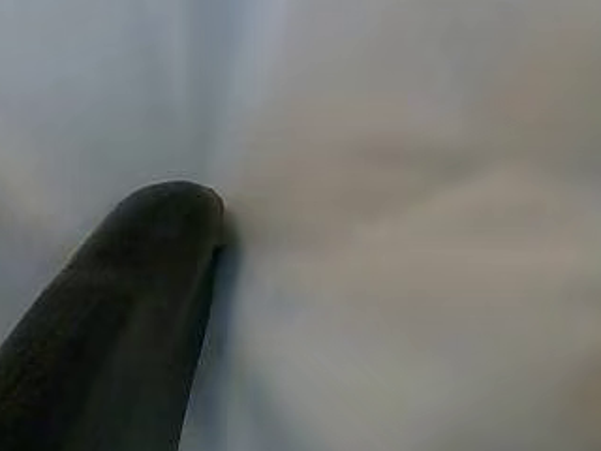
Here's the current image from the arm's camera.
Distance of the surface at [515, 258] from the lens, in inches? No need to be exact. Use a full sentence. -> The camera is separated from the surface at [515, 258] by 4 inches.
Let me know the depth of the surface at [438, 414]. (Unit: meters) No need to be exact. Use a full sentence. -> The range from the camera to the surface at [438, 414] is 0.09 meters.
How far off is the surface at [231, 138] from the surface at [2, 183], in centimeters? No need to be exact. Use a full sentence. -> distance from the surface at [2, 183] to the surface at [231, 138] is roughly 3 centimeters
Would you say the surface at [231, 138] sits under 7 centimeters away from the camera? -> No.
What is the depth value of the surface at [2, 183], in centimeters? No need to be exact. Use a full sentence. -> From where the picture was taken, the surface at [2, 183] is about 11 centimeters away.
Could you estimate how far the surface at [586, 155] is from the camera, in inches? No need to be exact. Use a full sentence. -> The surface at [586, 155] appears at a camera distance of 4 inches.
